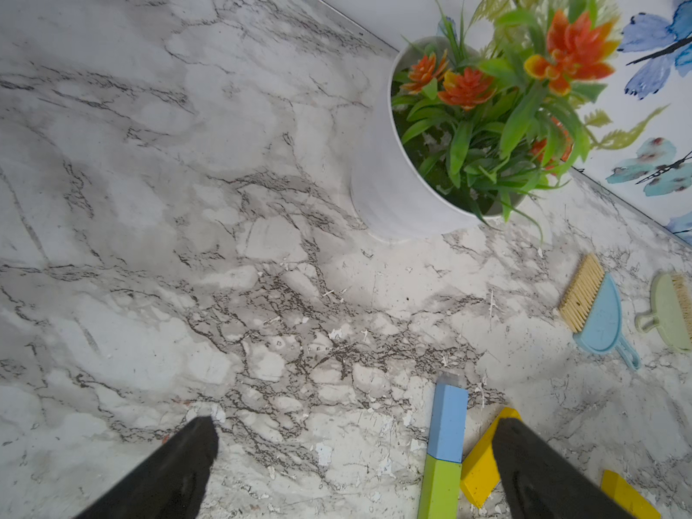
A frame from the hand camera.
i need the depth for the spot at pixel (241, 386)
It's roughly 22.7 centimetres from the lens.
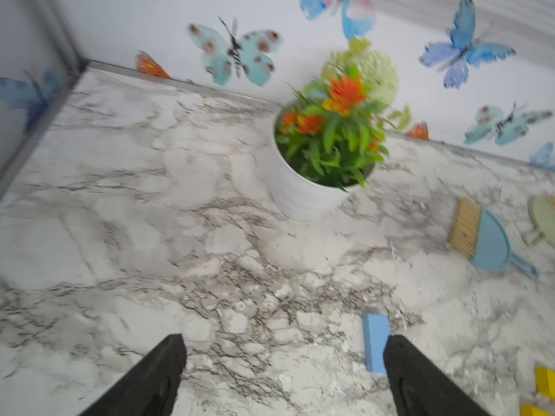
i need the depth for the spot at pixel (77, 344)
It's roughly 24.1 centimetres from the lens.
